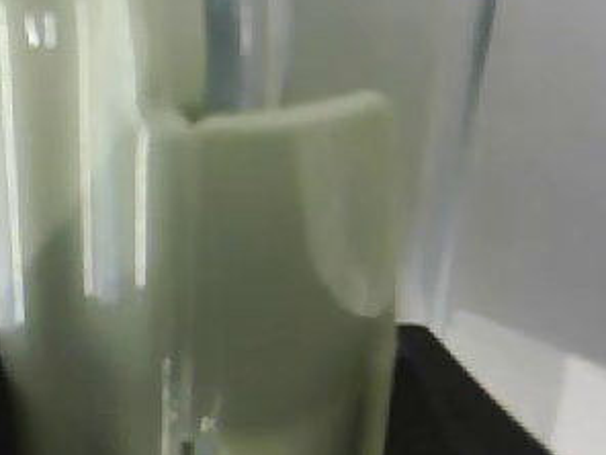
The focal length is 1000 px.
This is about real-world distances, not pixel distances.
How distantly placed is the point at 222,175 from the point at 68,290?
0.075ft

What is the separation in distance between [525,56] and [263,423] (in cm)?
5.8

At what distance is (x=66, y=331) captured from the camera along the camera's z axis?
0.10 m

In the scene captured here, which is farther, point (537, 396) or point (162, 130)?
point (537, 396)

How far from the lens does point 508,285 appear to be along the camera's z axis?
5.49 inches

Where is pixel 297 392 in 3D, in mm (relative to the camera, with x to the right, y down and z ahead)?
(-1, 16, 100)

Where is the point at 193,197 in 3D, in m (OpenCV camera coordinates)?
(-0.010, -0.003, 0.087)

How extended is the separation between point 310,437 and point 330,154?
0.03 m

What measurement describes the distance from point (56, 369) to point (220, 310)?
0.074 ft

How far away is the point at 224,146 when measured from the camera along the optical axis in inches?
3.38

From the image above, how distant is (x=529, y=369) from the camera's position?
0.462 feet

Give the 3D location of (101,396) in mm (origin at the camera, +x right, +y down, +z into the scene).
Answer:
(-20, 17, 100)

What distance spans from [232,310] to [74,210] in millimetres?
18

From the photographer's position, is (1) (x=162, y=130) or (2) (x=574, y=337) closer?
(1) (x=162, y=130)

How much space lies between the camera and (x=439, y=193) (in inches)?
5.70

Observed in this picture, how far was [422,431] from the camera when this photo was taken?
0.317 ft

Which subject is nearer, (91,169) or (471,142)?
(91,169)

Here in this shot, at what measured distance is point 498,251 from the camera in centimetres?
13.9

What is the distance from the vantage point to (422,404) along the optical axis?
0.325 feet

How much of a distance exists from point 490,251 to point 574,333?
16mm

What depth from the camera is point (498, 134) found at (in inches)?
5.26
